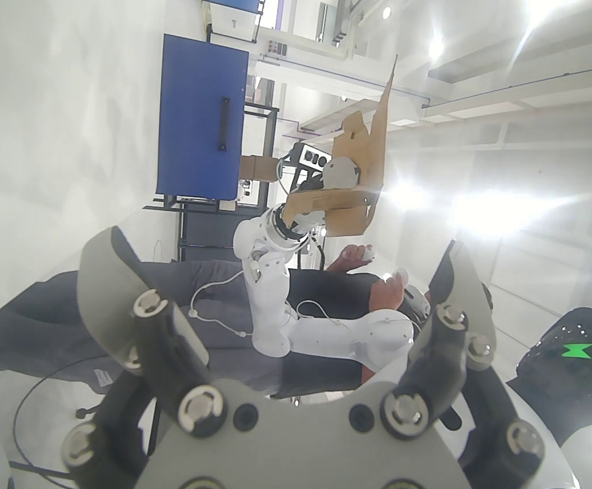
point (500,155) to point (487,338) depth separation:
436cm
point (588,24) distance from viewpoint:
288cm
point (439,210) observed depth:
534cm
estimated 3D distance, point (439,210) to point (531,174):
162cm
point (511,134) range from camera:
430cm
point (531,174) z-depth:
407cm
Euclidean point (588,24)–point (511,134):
175cm
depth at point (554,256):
386cm
